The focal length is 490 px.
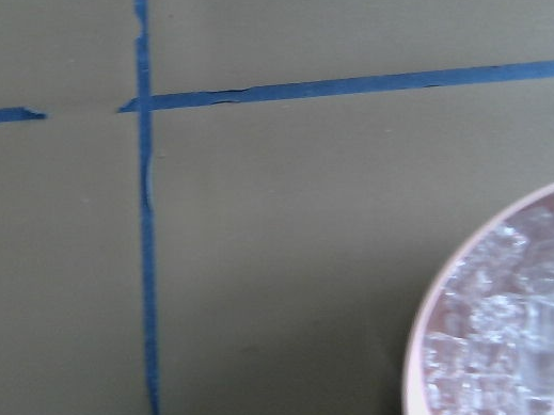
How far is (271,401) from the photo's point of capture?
324mm

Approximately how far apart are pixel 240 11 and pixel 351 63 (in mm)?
79

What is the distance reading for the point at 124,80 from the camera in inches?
12.84

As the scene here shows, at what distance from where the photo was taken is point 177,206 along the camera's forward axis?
32.6 cm

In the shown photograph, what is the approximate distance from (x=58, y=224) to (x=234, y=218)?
0.402ft

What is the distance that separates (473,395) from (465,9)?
0.731 feet

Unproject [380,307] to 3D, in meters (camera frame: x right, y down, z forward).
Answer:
(0.065, 0.063, 0.314)

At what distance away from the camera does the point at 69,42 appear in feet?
1.08

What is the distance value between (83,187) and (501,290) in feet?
0.86

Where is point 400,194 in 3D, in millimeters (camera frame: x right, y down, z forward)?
(77, -8, 310)

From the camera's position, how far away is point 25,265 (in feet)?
1.11

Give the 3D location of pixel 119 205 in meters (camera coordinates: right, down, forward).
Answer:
(-0.106, -0.001, 0.330)

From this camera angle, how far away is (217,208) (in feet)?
1.06

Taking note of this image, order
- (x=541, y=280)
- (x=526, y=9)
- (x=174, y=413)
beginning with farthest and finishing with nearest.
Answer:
(x=174, y=413) → (x=526, y=9) → (x=541, y=280)

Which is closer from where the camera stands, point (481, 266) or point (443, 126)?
point (481, 266)

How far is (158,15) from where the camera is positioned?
12.68 inches

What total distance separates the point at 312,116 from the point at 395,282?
0.384 feet

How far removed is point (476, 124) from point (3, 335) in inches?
13.63

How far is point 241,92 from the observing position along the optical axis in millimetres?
318

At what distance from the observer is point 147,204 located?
0.33 metres

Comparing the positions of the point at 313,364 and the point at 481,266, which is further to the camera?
the point at 313,364

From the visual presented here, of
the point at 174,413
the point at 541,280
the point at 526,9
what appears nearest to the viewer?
the point at 541,280

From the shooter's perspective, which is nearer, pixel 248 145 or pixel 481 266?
pixel 481 266
